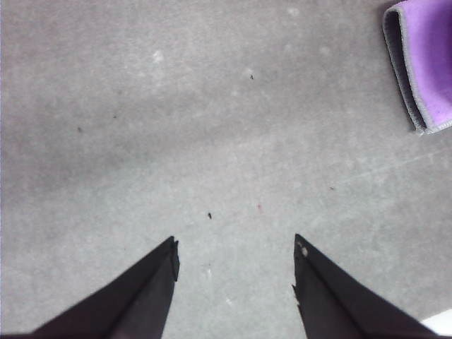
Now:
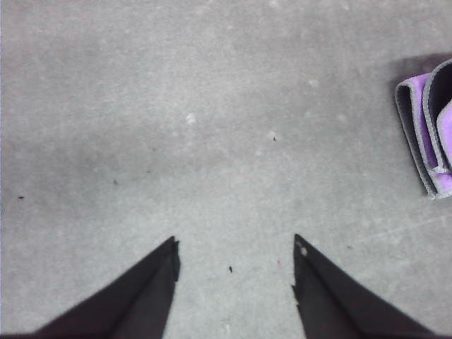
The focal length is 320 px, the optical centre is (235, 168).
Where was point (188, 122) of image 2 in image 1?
[156, 60]
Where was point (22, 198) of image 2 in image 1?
out of view
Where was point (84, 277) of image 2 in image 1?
[56, 229]
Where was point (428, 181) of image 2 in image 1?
[416, 116]
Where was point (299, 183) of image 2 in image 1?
[279, 125]
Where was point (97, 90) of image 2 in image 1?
[51, 28]
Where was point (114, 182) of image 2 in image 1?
[78, 129]
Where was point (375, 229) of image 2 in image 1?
[359, 169]
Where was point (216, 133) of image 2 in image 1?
[187, 72]
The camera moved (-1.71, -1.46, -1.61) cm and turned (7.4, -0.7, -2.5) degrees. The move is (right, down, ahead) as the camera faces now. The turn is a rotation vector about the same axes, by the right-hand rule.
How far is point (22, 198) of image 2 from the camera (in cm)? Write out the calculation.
Match in image 1: out of view, so can't triangulate
Estimated depth ≈ 26.5 cm
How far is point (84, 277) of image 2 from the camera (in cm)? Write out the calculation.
Match in image 1: (56, 229)
Lens distortion: small
With the camera's turn undone = (56, 229) rotated by (-7.4, 0.7, 2.5) degrees = (52, 264)
Disparity in x = 52 − 84 = -32 px
Pixels from centre = 52 − 235 = -183 px
Depth = (focal length × move right − pixels from centre × move ahead) / disparity = (320 × (-1.71) − (-183) × (-1.61)) / (-32) = (-547.2 − 294.63) / (-32) = -841.83 / (-32) = 26.3 cm
